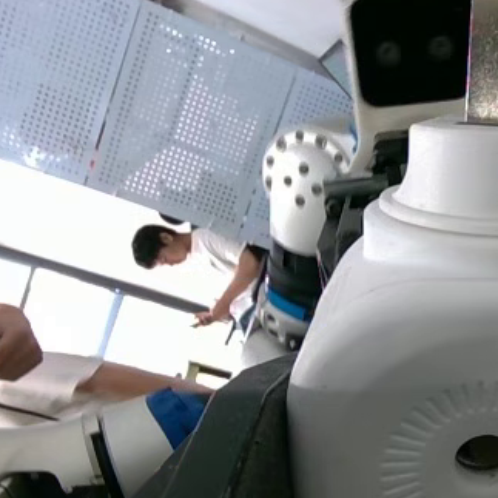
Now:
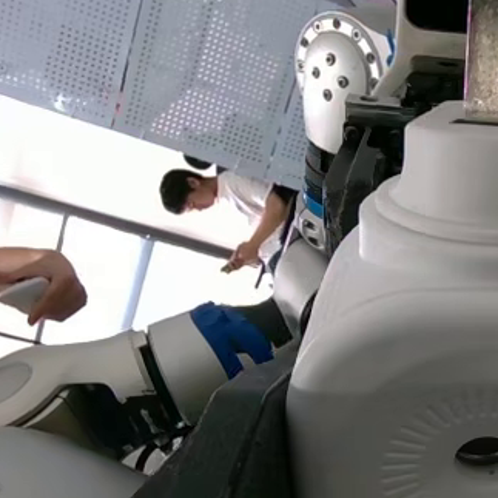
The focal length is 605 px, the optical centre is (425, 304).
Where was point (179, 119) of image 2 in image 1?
[154, 178]
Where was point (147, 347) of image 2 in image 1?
[99, 434]
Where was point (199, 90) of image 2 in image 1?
[175, 150]
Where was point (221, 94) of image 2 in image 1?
[197, 155]
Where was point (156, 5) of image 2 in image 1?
[136, 68]
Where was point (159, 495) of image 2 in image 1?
on the gripper
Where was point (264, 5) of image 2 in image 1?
[243, 71]
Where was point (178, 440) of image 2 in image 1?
out of view
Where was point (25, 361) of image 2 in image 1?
out of view
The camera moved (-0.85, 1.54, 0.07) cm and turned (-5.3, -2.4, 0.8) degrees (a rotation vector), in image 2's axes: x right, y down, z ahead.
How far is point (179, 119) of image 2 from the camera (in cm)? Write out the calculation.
Match in image 1: (154, 178)
Lens distortion: small
Corrected for the turn = (154, 178) rotated by (5.3, 2.4, -0.8) degrees = (176, 125)
Disparity in y = 125 - 119 = 6 px, too small to triangulate
Estimated depth ≈ 133.5 cm
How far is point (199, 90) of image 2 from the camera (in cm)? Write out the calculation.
Match in image 1: (175, 150)
Lens distortion: small
Corrected for the turn = (175, 150) rotated by (5.3, 2.4, -0.8) degrees = (195, 95)
Disparity in y = 95 - 90 = 5 px, too small to triangulate
Estimated depth ≈ 131.6 cm
